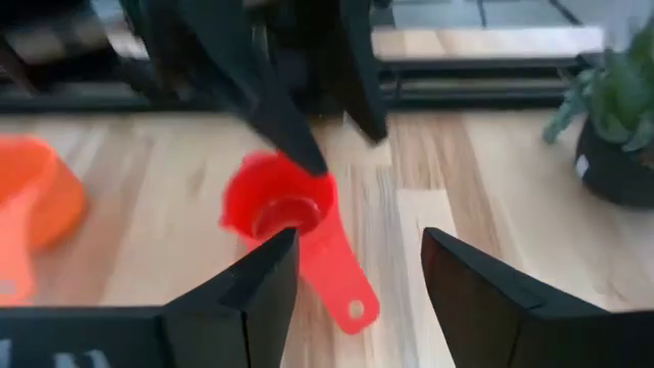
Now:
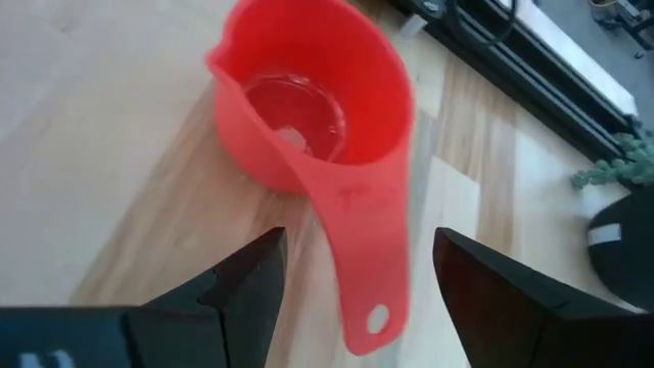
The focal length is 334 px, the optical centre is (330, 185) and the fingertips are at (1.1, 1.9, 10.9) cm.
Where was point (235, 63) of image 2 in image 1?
[236, 217]
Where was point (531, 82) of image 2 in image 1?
[457, 96]
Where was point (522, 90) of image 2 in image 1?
[458, 102]
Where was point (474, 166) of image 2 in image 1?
[435, 178]
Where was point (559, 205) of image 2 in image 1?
[536, 163]
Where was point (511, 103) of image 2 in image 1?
[456, 114]
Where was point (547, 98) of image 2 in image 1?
[480, 98]
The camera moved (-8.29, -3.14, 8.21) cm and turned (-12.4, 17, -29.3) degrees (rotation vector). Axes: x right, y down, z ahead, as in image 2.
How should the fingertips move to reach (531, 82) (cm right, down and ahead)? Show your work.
Match in image 1: (457, 96)
Lens distortion: small
Without the rotation = (457, 96) rotated by (12.4, -17, 29.3) degrees = (404, 77)
Disparity in x = 404 - 531 = -127 px
Pixels from centre = 404 - 330 = 74 px
Depth = (focal length * move right - pixels from centre * move ahead) / disparity = (334 * (-8.29) - 74 * 8.21) / (-127) = (-2768.86 - 607.54) / (-127) = -3376.4 / (-127) = 26.6 cm
Right of the camera ~ 16.3 cm
Down from the camera ~ -8.3 cm
Offset = (right, down, depth) - fingertips = (16.3, -8.3, 26.6) - (1.1, 1.9, 10.9) = (15.2, -10.2, 15.7) cm
Between the fingers? no
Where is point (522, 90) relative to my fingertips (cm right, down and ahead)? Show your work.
Match in image 1: (458, 102)
Lens distortion: small
Without the rotation = (458, 102) rotated by (12.4, -17, 29.3) degrees = (402, 83)
Disparity in x = 402 - 522 = -120 px
Pixels from centre = 402 - 330 = 72 px
Depth = (focal length * move right - pixels from centre * move ahead) / disparity = (334 * (-8.29) - 72 * 8.21) / (-120) = (-2768.86 - 591.12) / (-120) = -3359.98 / (-120) = 28.0 cm
Right of the camera ~ 16.3 cm
Down from the camera ~ -8.1 cm
Offset = (right, down, depth) - fingertips = (16.3, -8.1, 28.0) - (1.1, 1.9, 10.9) = (15.2, -10.0, 17.1) cm
Between the fingers? no
